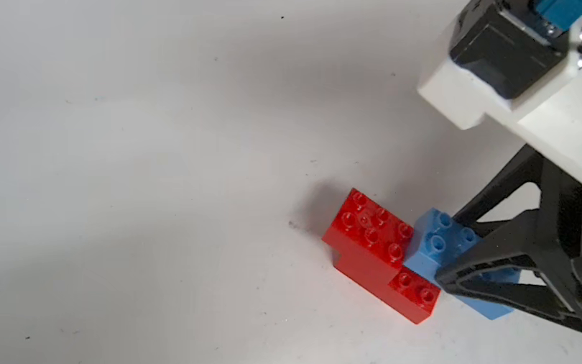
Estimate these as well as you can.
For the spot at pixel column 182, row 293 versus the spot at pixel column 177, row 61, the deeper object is the spot at pixel column 177, row 61.
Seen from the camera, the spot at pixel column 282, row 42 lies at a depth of 403 millimeters.
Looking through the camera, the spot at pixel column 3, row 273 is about 265 millimeters away.
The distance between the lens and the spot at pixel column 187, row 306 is 279 millimeters.
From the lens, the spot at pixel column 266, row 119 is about 360 millimeters away.
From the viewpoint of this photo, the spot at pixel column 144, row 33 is 374 millimeters away.
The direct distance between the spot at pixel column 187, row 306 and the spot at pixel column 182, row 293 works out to 9 millimeters.
